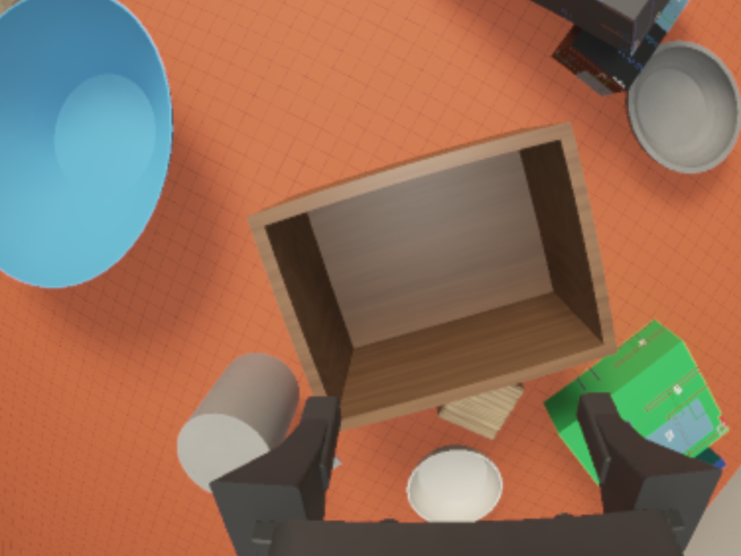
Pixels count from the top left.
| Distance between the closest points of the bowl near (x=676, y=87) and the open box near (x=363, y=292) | 6 cm |
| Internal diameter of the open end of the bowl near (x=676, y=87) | 7 cm |
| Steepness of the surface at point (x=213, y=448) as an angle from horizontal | 0° |
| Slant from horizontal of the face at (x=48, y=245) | 58° |
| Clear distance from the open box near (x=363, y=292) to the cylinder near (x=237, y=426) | 4 cm |
